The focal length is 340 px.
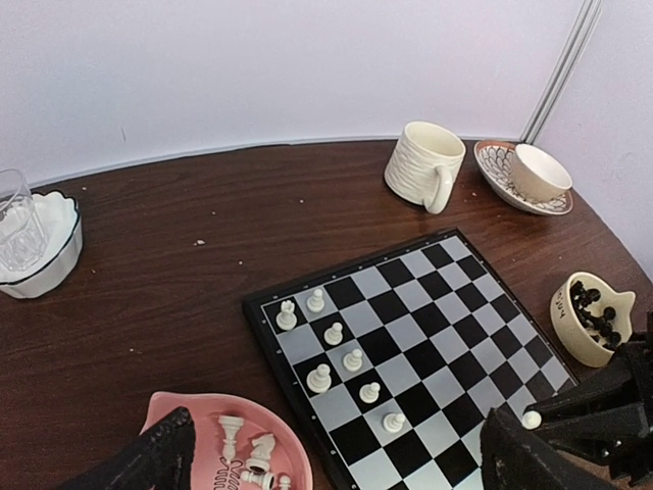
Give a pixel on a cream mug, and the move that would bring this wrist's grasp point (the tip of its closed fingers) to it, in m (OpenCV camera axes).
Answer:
(424, 163), offset (0.112, -0.169, 0.325)

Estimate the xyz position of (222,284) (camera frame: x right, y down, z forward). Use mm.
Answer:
(-114, 30, 333)

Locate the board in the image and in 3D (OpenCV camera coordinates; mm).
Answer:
(438, 337), at (99, 80, 315)

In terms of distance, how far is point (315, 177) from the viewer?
0.471 meters

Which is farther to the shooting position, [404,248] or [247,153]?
[247,153]

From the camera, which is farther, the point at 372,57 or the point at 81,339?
the point at 372,57

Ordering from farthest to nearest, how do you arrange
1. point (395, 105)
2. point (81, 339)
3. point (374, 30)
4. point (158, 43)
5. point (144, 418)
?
point (395, 105)
point (374, 30)
point (158, 43)
point (81, 339)
point (144, 418)

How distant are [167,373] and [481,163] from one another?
1.703 ft

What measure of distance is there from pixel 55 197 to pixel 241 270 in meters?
0.251

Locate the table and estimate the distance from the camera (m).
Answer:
[203, 235], 0.369 m

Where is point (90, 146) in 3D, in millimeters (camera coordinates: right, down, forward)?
(-367, -162, 405)

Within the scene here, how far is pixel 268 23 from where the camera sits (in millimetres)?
387

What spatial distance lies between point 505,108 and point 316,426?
2.452 feet

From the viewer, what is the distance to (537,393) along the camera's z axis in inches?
11.29

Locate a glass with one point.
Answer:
(16, 219)

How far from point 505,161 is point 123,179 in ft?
2.139

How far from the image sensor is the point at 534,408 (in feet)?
0.621

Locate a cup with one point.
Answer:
(538, 168)

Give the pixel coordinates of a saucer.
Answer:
(494, 168)

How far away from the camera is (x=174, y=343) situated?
28.1 centimetres

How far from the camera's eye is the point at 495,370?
11.78 inches

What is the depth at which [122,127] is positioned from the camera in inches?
16.12

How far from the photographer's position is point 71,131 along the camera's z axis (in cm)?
37.3
